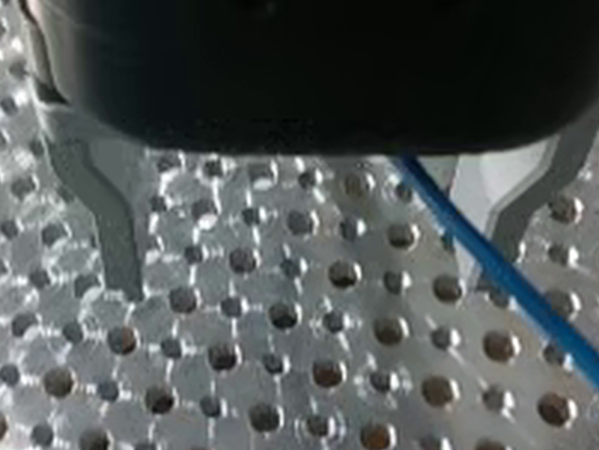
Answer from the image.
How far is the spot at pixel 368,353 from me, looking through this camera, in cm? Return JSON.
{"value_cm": 24.1}
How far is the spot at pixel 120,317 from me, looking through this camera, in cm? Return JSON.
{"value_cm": 24.8}
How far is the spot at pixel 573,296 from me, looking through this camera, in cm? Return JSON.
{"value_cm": 24.5}
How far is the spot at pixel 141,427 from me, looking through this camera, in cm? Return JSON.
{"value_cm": 23.4}
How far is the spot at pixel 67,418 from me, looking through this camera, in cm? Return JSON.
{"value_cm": 23.6}
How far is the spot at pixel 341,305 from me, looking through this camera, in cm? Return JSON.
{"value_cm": 24.7}
